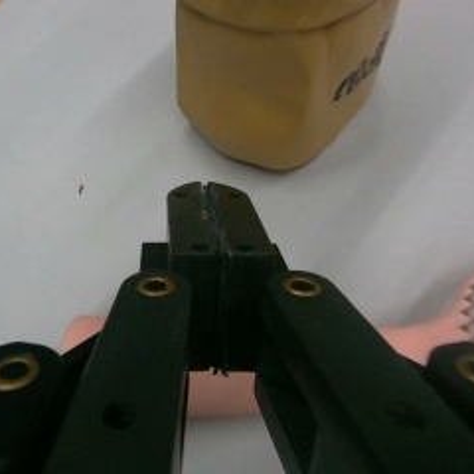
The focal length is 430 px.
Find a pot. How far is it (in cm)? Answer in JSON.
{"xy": [281, 79], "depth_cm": 13.2}
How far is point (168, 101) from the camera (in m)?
0.198
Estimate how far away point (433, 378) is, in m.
0.060
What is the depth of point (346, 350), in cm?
6.1
